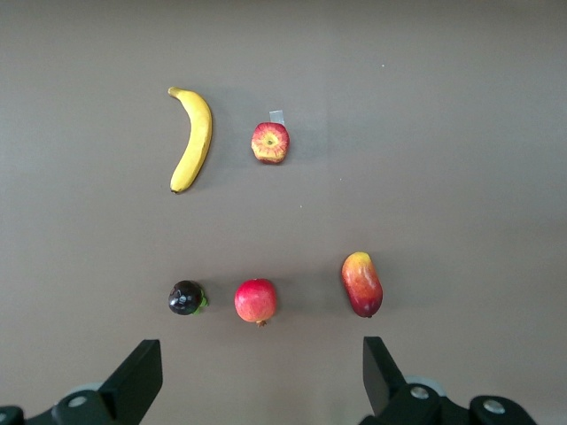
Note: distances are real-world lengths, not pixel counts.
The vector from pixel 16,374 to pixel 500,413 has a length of 89 centimeters.
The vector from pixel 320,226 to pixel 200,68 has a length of 37 centimeters.
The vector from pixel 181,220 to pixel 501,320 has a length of 65 centimeters.
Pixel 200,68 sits 63 centimeters from the camera.
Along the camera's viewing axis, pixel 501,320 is 67 centimeters out.
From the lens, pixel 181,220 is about 66 centimeters away.
